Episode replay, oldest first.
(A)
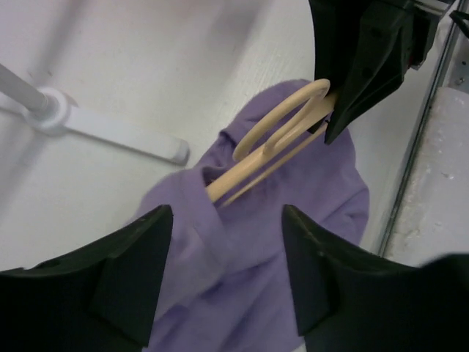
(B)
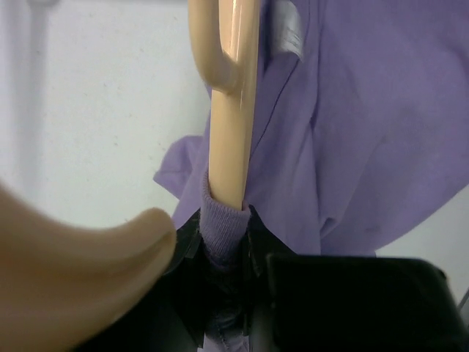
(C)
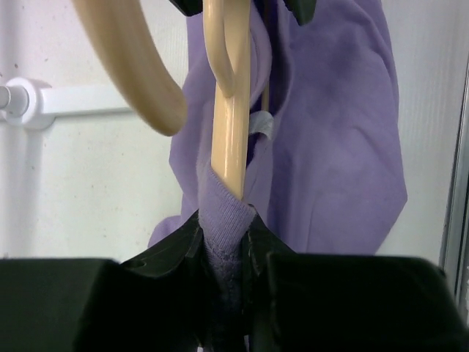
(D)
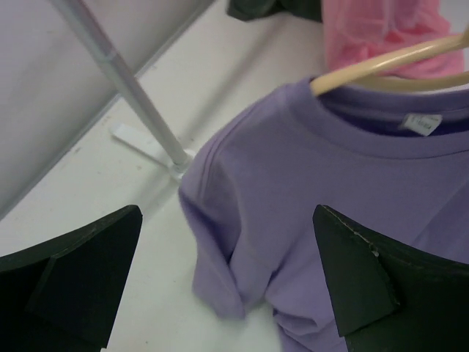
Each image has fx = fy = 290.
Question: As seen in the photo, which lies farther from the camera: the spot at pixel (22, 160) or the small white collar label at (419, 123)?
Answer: spot at pixel (22, 160)

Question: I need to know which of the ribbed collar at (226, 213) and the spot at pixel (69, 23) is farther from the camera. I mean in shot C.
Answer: spot at pixel (69, 23)

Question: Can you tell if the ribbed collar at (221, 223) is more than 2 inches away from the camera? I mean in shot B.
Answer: Yes.

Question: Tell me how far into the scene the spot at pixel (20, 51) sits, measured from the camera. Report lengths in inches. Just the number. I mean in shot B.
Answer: 12.2

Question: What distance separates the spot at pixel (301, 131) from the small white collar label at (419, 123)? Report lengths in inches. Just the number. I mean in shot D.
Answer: 3.3

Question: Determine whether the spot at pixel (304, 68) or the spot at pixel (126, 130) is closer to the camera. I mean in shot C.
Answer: spot at pixel (304, 68)

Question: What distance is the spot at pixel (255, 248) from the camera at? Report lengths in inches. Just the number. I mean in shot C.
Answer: 3.5

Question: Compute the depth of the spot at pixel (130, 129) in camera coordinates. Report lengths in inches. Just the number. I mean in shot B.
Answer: 11.4

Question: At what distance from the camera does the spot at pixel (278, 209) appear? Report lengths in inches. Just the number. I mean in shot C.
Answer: 9.2

